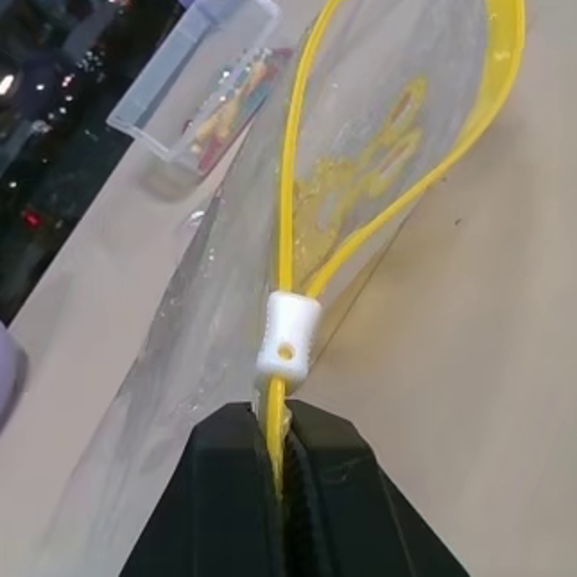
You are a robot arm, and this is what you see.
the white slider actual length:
0.011m
